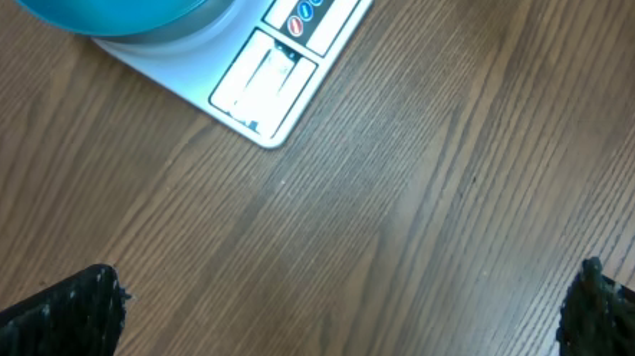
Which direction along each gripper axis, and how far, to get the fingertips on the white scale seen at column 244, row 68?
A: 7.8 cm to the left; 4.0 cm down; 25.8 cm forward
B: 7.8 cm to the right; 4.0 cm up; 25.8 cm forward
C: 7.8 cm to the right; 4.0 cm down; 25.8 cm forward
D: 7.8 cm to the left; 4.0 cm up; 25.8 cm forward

A

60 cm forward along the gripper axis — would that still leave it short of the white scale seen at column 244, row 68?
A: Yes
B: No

B

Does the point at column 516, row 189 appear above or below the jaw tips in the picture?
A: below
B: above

B

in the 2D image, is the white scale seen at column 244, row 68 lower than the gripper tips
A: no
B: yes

A

